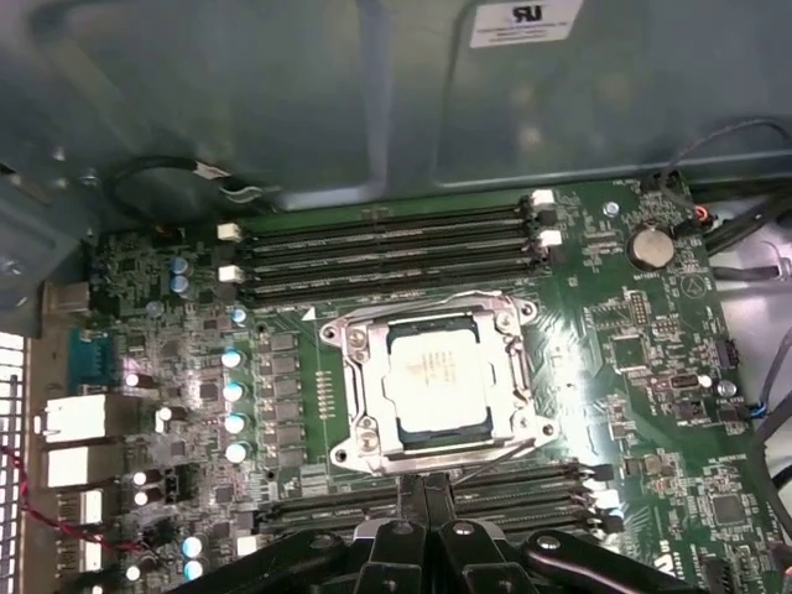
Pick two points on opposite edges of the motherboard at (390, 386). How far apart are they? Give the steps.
Physical size: about 30.8 cm
Endpoints: (68, 386), (739, 386)
Size in pixels = 739 - 68 = 671 px
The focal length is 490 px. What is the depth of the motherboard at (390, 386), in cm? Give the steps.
Depth = focal length * physical size / size in pixels = 490 * 30.8 / 671 = 22.5 cm
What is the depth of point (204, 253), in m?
0.241
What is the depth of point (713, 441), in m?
0.225
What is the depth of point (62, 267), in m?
0.218
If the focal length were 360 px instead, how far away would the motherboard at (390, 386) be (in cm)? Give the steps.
Depth = focal length * physical size / size in pixels = 360 * 30.8 / 671 = 16.5 cm
